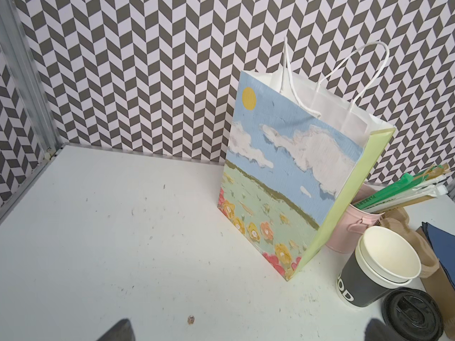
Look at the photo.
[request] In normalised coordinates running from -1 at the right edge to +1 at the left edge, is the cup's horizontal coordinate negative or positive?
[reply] negative
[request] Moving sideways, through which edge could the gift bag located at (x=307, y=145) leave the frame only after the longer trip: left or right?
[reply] left
